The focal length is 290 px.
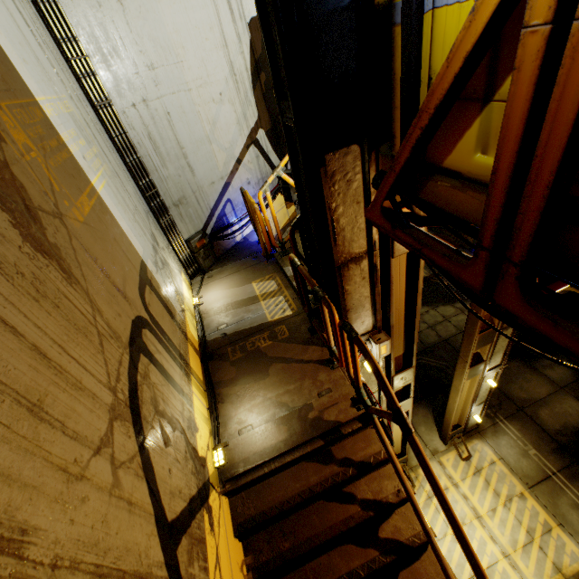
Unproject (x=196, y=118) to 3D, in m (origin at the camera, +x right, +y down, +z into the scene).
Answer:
(-1.87, -3.45, 5.85)

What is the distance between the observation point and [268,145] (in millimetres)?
7594

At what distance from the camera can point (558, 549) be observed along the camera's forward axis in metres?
6.29

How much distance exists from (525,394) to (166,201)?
11197 millimetres

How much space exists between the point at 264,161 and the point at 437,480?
7.48 m

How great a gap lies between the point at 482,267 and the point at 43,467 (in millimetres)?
2307

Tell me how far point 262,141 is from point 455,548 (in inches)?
424

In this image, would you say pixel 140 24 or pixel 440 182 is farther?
pixel 140 24

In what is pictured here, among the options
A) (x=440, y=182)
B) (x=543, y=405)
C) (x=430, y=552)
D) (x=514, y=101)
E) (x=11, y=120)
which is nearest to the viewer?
(x=514, y=101)

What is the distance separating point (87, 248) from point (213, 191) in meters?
4.45

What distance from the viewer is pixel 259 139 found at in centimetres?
730

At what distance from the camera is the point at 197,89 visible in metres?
5.72

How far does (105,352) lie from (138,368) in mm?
461

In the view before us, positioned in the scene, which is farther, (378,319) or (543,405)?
(543,405)

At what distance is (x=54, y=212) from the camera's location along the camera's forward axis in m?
2.24

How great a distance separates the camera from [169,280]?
478cm

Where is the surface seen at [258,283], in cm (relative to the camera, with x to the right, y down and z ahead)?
(-64, -12, 590)

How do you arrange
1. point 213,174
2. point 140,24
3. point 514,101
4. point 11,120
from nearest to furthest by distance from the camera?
point 514,101 → point 11,120 → point 140,24 → point 213,174

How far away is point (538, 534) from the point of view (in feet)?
21.4

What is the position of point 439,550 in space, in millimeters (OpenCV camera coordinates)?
(1495, 2606, 2891)

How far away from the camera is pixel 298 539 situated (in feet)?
10.1

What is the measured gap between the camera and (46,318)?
1693 mm

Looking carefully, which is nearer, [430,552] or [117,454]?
[117,454]
